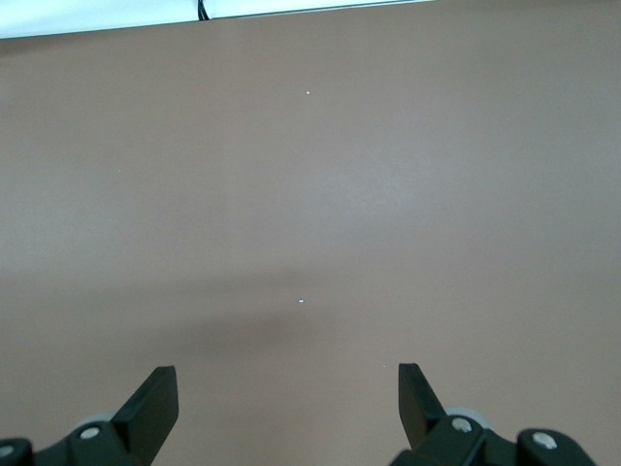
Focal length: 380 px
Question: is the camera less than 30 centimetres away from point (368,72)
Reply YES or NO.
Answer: NO

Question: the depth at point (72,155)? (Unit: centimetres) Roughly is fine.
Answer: Seen from the camera, point (72,155) lies at a depth of 64 centimetres.

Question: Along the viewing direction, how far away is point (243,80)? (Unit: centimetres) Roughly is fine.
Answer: From the lens, point (243,80) is about 63 centimetres away.

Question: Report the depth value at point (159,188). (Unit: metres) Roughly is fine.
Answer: Point (159,188) has a depth from the camera of 0.63 metres.

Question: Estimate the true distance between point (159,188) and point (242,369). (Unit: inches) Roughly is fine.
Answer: distance from point (159,188) to point (242,369) is roughly 13 inches

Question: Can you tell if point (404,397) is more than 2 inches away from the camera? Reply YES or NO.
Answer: YES

